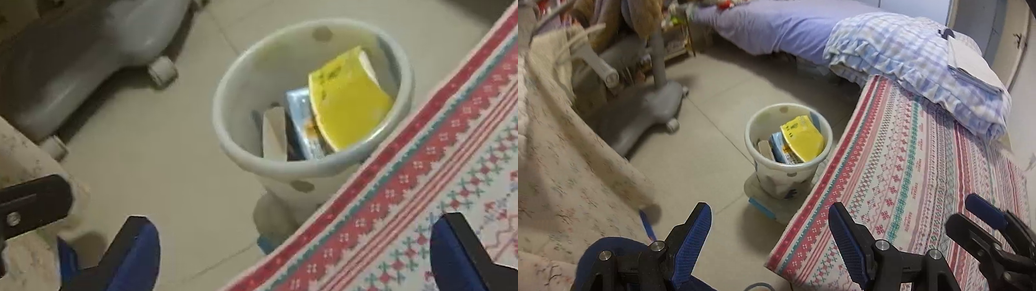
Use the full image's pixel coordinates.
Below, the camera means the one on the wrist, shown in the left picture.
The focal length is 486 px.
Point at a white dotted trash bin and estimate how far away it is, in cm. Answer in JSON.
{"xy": [244, 96], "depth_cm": 52.8}
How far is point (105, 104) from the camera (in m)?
1.087
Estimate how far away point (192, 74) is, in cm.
105.3
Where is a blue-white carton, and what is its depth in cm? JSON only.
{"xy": [302, 118], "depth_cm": 49.8}
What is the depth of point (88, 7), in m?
1.255
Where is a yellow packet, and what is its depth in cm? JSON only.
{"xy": [351, 99], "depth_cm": 46.7}
